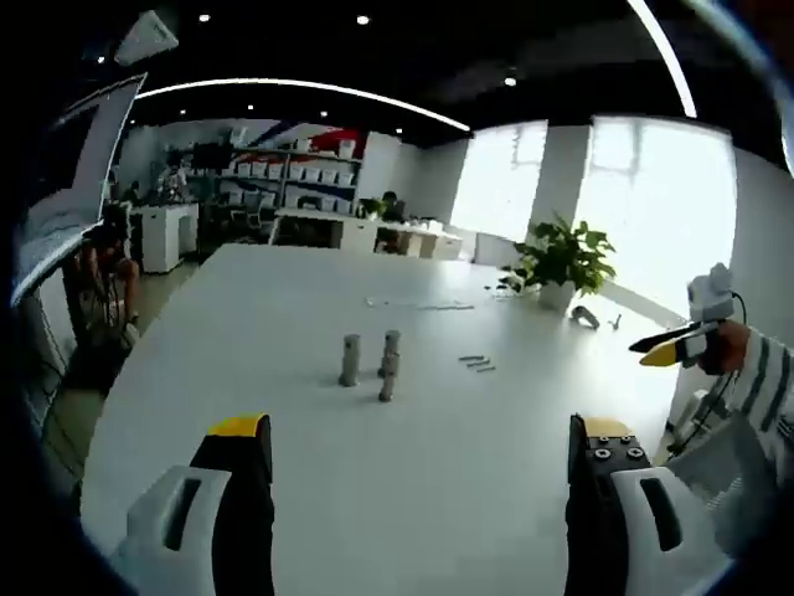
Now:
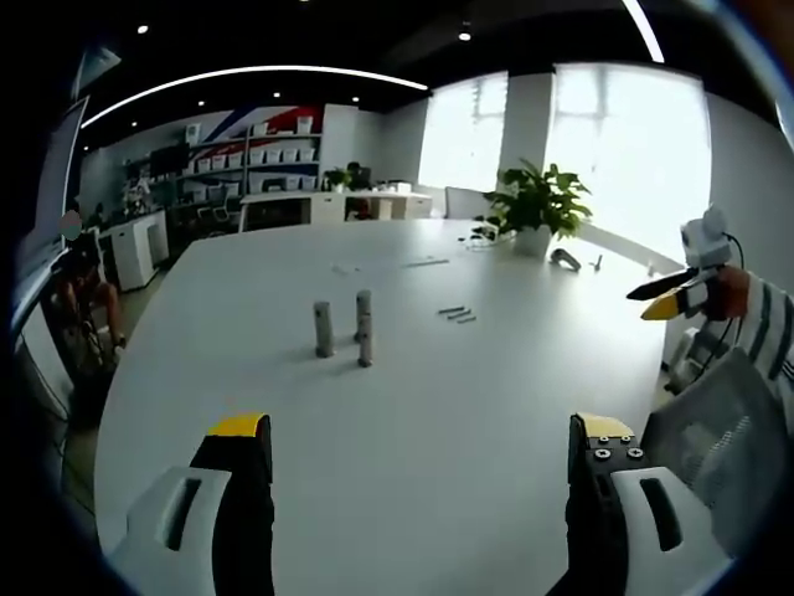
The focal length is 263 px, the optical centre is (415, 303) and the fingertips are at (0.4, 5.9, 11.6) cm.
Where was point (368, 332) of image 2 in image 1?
[394, 371]
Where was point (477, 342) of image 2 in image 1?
[493, 391]
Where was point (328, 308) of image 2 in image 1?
[357, 341]
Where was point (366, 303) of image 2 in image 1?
[394, 343]
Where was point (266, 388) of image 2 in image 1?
[281, 403]
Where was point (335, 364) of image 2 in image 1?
[356, 394]
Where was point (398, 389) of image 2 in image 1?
[416, 426]
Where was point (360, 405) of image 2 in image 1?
[377, 437]
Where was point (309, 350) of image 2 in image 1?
[331, 377]
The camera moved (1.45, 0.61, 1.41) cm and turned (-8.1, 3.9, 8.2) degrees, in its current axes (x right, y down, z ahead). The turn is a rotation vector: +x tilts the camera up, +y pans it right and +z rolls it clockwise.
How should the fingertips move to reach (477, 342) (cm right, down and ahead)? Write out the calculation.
In image 1: (493, 391)
Lens distortion: small
Without the rotation = (493, 391) rotated by (8.1, -3.9, -8.2) degrees = (480, 340)
Shift in x = 480 - 477 = 3 px, too small to triangulate
Depth: about 36.2 cm
Right of the camera: about 8.7 cm
Down from the camera: about 5.5 cm
Offset = (right, down, depth) - fingertips = (8.7, 5.5, 36.2) - (0.4, 5.9, 11.6) = (8.3, -0.4, 24.6) cm
Is that point where the fingertips would close? no
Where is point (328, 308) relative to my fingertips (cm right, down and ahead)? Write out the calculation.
In image 1: (357, 341)
Lens distortion: too large to triangulate
Depth: about 27.7 cm
Right of the camera: about -9.6 cm
Down from the camera: about 0.6 cm
Offset = (right, down, depth) - fingertips = (-9.6, 0.6, 27.7) - (0.4, 5.9, 11.6) = (-10.0, -5.3, 16.1) cm
Is that point where the fingertips would close? no
